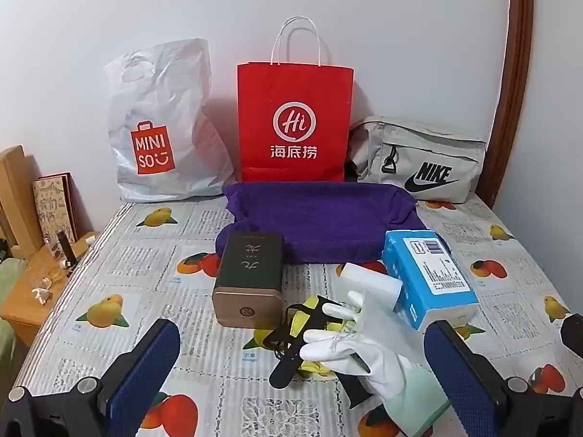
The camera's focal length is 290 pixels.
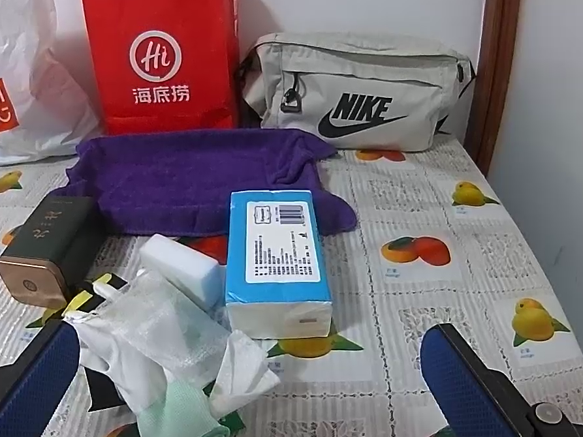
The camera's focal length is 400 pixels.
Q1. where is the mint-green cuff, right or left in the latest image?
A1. left

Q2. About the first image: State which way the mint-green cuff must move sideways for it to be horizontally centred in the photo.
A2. left

